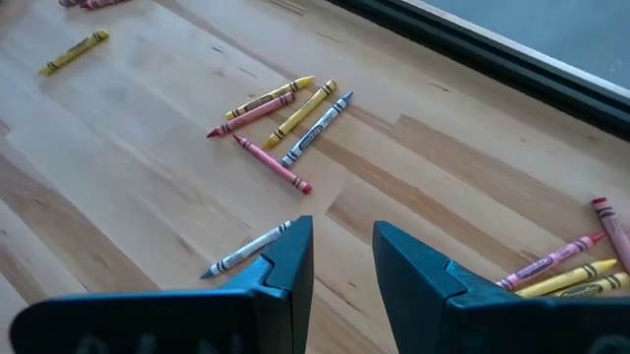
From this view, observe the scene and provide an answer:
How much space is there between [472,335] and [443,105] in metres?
0.262

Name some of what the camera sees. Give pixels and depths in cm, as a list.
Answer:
- grey crayon [246, 250]: 26.6 cm

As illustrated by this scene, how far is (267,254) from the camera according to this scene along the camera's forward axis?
0.077 metres

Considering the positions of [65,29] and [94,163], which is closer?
[94,163]

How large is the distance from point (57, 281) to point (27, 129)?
0.581 ft

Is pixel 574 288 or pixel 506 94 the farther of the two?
pixel 506 94

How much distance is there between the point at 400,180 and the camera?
0.270 meters

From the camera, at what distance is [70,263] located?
0.293 meters

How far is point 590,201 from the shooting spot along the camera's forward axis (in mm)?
243

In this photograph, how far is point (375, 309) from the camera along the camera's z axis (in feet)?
0.803

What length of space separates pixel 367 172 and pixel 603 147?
188 millimetres

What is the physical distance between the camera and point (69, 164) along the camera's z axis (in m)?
0.324

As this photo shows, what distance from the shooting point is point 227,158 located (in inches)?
11.78

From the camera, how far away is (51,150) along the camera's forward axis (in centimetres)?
33.2

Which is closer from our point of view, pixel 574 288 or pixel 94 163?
pixel 574 288

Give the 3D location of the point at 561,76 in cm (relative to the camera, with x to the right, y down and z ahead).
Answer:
(19.8, -8.4, 26.0)

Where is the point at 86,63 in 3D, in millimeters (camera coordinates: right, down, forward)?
(-267, -130, 359)

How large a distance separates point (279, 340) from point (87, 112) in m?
0.389
